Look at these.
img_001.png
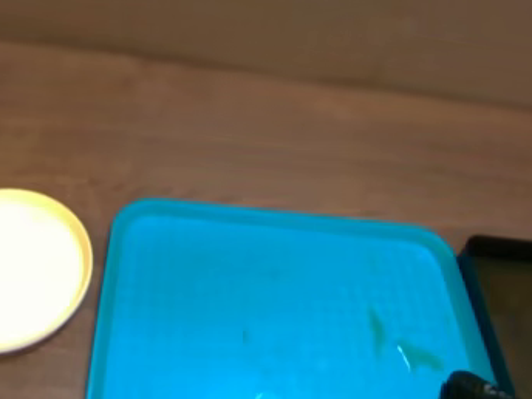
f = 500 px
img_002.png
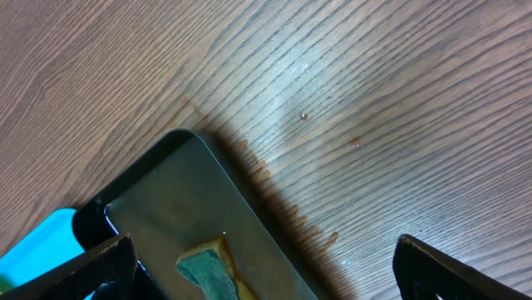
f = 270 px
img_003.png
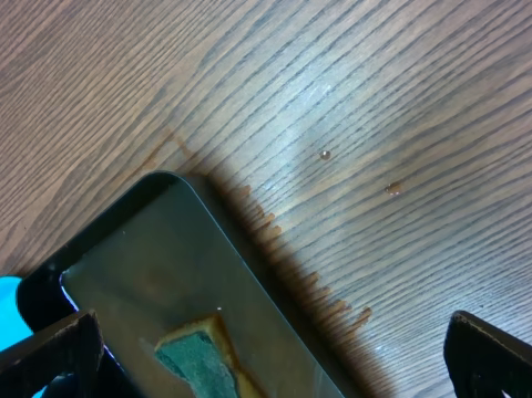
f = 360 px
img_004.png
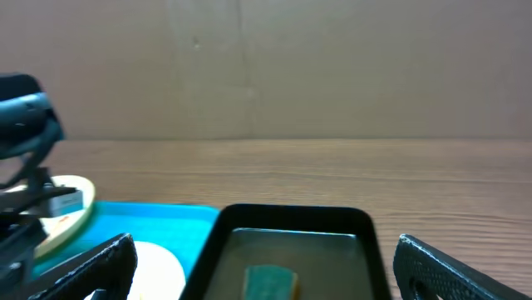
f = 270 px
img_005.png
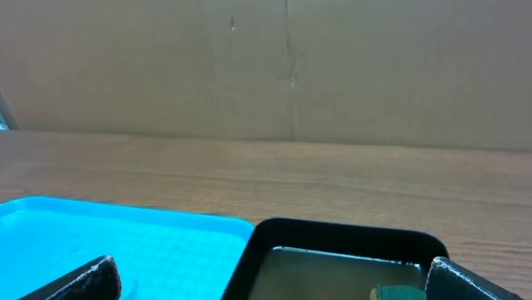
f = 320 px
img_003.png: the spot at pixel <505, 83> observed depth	20.0 centimeters
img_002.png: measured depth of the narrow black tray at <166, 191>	28.2 centimeters
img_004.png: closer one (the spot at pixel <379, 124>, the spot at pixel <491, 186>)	the spot at pixel <491, 186>
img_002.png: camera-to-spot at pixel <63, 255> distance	34.1 centimeters
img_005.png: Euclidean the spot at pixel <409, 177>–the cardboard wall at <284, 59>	29.5 centimeters
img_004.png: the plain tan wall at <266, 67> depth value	57.6 centimeters
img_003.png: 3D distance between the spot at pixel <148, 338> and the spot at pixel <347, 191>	20.5 centimeters
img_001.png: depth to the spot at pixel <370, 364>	53.1 centimeters
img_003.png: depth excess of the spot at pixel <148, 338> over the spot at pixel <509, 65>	10.3 centimeters
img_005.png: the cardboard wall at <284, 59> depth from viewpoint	58.7 centimeters
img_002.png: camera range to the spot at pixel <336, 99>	22.5 centimeters
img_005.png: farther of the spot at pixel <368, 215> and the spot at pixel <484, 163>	the spot at pixel <484, 163>
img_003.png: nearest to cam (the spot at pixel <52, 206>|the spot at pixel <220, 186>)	the spot at pixel <220, 186>
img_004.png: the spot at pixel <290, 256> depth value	31.6 centimeters
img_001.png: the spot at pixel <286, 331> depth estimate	53.0 centimeters
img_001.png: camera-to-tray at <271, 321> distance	53.3 centimeters
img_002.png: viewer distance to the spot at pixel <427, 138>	21.5 centimeters
